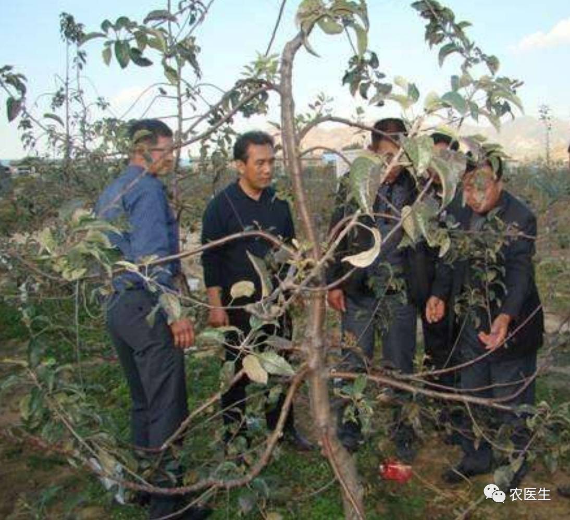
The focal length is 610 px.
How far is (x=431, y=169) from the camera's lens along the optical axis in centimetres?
114

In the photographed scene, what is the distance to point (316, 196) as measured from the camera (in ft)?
31.8

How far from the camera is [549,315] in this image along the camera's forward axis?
6426 mm

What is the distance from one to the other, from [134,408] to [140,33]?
6.90ft

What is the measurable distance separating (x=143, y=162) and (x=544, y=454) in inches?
74.9

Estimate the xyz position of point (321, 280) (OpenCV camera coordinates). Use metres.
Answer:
(0.09, 0.05, 1.49)

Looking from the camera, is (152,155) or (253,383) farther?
(152,155)

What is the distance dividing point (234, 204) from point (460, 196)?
1.13 meters

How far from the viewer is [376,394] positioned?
2.05 m

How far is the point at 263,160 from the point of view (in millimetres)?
3020

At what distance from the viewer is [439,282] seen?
3.29 meters

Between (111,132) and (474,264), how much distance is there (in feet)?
5.45

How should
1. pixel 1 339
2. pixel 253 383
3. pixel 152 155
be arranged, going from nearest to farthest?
pixel 253 383
pixel 152 155
pixel 1 339

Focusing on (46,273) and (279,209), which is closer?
(46,273)

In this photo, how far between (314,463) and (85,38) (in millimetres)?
2691

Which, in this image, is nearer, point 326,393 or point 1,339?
point 326,393

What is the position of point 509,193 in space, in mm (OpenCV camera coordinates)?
(1037, -307, 2844)

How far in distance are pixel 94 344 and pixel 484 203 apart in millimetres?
4304

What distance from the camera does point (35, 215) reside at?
530cm

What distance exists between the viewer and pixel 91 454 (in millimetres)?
1543

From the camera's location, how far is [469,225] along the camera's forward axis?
9.41 feet

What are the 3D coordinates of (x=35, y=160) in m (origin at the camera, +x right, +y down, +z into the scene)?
(-1.95, -0.78, 4.82)

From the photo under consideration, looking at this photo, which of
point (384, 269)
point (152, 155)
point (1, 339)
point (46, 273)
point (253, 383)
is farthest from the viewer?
point (1, 339)
